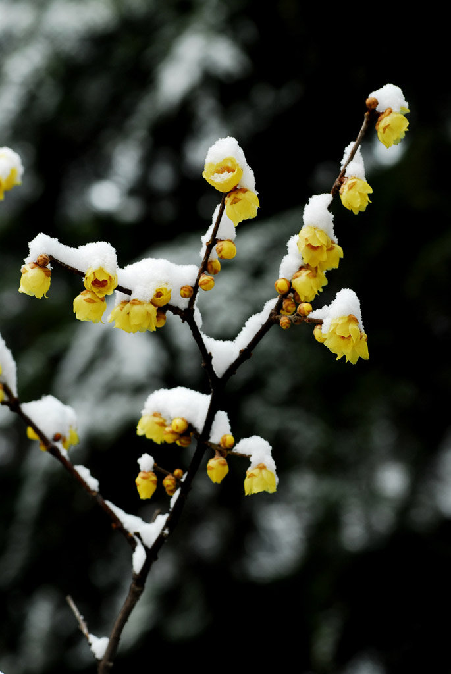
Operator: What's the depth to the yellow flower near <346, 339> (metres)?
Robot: I'd say 0.442 metres.
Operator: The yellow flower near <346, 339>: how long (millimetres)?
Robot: Probably 28 millimetres.
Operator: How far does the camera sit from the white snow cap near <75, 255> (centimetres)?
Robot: It's about 44.3 centimetres away.
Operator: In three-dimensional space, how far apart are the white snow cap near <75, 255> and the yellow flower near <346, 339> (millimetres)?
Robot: That's roughly 153 millimetres.
